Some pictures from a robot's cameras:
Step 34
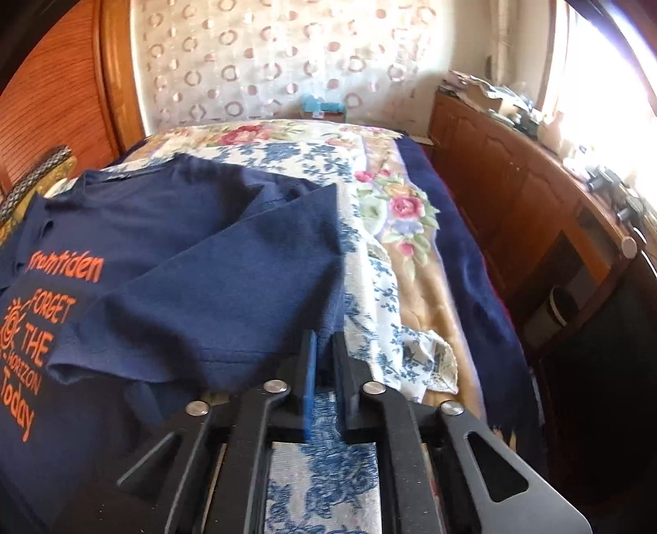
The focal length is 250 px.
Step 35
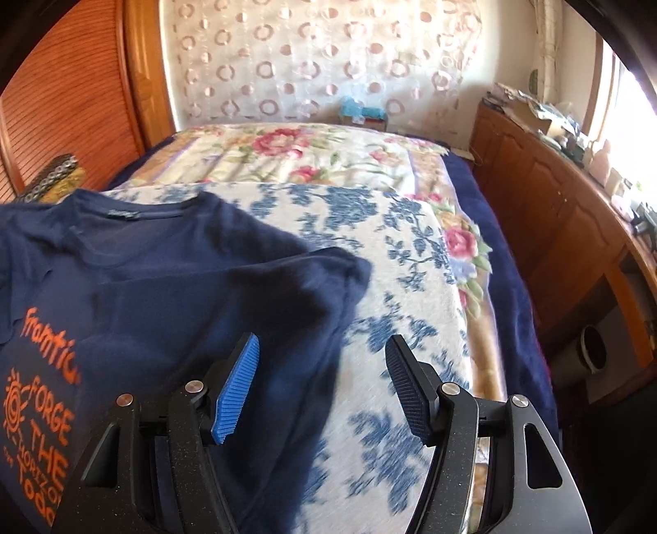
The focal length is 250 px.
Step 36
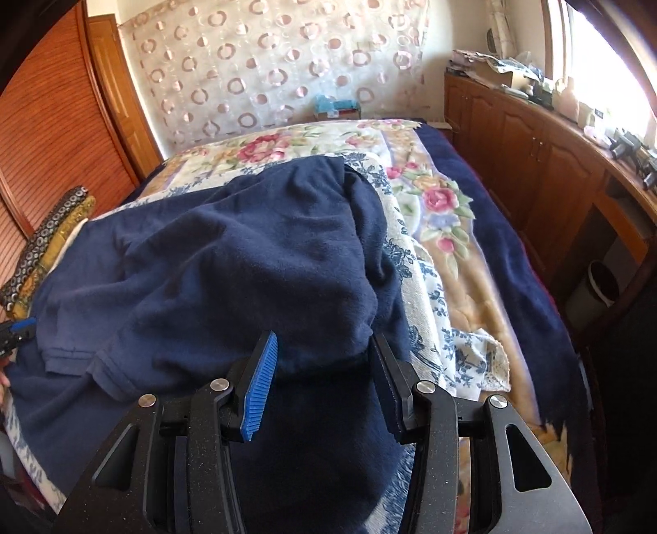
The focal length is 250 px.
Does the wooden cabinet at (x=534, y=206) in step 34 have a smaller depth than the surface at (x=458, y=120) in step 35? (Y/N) Y.
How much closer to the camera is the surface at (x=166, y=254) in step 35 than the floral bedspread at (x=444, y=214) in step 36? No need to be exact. 416 mm.
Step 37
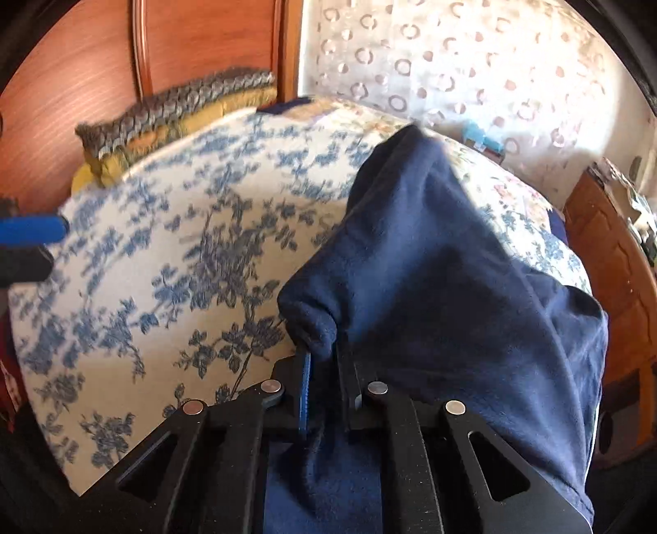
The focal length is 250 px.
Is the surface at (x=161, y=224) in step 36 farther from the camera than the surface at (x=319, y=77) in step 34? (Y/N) N.
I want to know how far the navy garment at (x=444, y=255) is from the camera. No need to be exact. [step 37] 132 mm.
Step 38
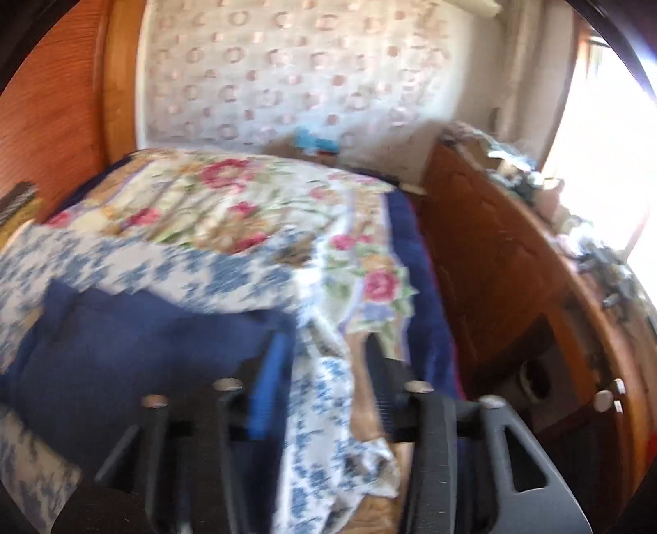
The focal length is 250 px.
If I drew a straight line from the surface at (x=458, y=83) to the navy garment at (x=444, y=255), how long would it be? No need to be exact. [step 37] 1895 mm.
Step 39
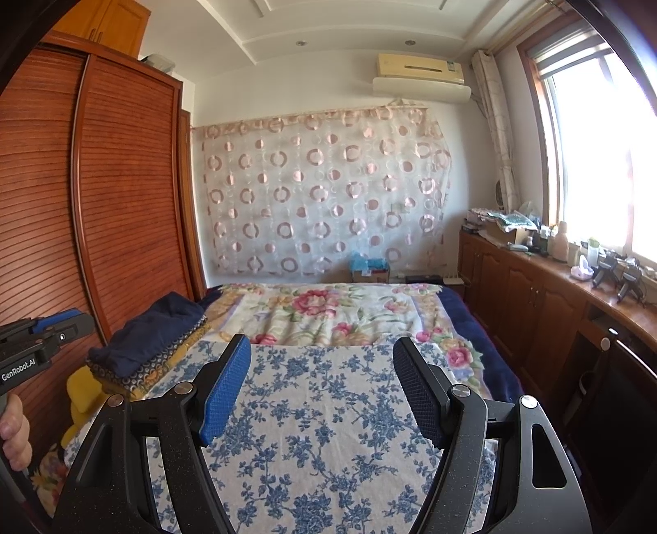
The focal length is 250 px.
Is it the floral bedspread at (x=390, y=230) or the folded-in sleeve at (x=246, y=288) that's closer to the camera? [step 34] The folded-in sleeve.
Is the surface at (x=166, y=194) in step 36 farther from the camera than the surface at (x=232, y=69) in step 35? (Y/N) N.
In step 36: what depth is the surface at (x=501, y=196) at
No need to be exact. 1095 mm.
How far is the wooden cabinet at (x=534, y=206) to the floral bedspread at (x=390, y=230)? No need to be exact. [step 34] 735 mm.
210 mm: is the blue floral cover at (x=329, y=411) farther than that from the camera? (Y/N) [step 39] Y.
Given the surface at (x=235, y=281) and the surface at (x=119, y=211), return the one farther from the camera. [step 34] The surface at (x=119, y=211).
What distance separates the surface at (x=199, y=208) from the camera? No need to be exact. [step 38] 770 mm.
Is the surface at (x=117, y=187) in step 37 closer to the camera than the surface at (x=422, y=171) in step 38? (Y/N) Y.
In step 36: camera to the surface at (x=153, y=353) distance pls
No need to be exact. 123 mm.
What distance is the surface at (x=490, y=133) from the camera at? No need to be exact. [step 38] 1375 mm.
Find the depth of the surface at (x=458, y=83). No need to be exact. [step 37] 1198 mm.
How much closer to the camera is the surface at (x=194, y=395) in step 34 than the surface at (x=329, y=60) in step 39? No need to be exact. 1590 mm.
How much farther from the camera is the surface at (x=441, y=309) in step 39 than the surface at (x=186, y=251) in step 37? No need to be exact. 1027 mm.
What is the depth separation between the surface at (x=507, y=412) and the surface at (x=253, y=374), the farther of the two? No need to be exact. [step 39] 400 mm.
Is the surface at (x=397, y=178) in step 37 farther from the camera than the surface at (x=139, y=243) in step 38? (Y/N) N.
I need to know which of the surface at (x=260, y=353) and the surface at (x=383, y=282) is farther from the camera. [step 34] The surface at (x=383, y=282).
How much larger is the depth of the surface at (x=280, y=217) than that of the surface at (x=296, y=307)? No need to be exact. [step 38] 587 mm.
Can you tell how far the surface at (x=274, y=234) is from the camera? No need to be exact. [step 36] 160 mm.
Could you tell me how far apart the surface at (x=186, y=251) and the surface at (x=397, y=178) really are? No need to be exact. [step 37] 157 mm.
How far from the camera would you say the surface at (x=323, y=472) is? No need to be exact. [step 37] 89 mm.
